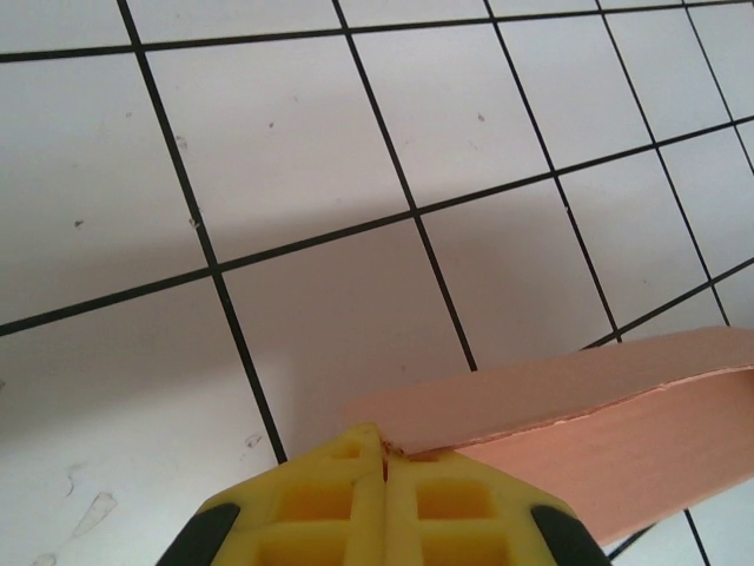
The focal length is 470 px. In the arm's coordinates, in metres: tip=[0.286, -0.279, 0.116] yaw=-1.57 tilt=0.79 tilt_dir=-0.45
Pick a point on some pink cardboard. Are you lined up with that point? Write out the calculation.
Pink cardboard: at (613, 438)
Spot straight below the gripper: (272, 424)
Offset right in the picture ≈ 0.076 m
Offset up in the picture ≈ 0.000 m
Picture right, in the arm's axes = (cos(yaw), sin(yaw)) = (cos(-1.57), sin(-1.57)) = (0.001, -1.000)
Picture up, in the arm's axes = (-sin(yaw), cos(yaw)) = (1.000, 0.001)
Move = offset right × picture right + offset up × picture up = 0.076 × (0.001, -1.000) + 0.000 × (1.000, 0.001) = (0.000, -0.076) m
Goal = tip + move = (0.286, -0.279) + (0.000, -0.076) = (0.286, -0.355) m
Distance to move = √(0.000² + (-0.076)²) = 0.076 m
Lined up (within 0.02 m)? 0.076 ≥ 0.02, so no
